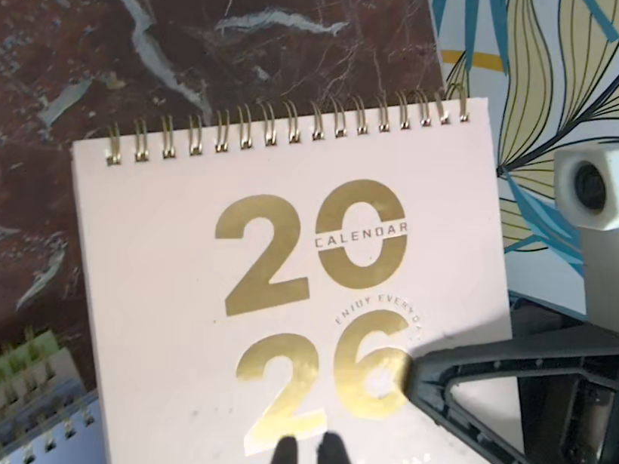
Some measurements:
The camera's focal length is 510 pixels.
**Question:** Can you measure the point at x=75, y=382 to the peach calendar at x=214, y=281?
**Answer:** ~12.0 centimeters

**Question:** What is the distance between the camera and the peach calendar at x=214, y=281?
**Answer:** ~17.0 centimeters

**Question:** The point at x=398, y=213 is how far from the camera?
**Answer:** ~18.7 centimeters

